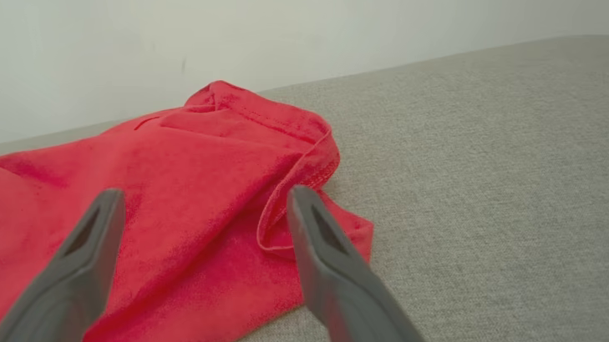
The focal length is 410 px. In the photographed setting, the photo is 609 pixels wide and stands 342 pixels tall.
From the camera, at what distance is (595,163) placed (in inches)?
10.28

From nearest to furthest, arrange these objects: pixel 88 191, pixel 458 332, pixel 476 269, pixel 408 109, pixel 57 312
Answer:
pixel 57 312 < pixel 458 332 < pixel 476 269 < pixel 88 191 < pixel 408 109

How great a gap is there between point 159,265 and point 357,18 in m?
0.476

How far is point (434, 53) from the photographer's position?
0.603 meters

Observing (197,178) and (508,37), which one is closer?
(197,178)

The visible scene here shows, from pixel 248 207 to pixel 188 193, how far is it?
1.29 inches

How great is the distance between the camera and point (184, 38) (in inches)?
21.74

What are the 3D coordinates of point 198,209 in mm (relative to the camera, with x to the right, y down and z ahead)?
(-53, 20, 203)

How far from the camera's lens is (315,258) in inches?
3.52

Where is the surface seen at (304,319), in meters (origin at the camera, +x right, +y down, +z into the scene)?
(0.000, 0.067, 0.186)

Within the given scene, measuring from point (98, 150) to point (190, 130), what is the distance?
2.49 inches

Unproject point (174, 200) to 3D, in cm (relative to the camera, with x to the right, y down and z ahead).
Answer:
(-6.8, 1.6, 20.8)

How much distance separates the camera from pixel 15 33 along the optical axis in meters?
0.517

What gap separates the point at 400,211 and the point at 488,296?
6.2cm

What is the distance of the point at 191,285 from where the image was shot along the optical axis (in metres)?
0.195

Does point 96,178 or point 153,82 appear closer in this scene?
point 96,178

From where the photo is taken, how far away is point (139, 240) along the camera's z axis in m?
0.193

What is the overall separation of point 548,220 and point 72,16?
0.572 m

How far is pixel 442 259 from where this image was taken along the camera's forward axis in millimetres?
210

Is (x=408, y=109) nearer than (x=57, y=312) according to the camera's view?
No

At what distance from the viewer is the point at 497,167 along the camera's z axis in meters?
0.265

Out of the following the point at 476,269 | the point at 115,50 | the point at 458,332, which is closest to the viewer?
the point at 458,332
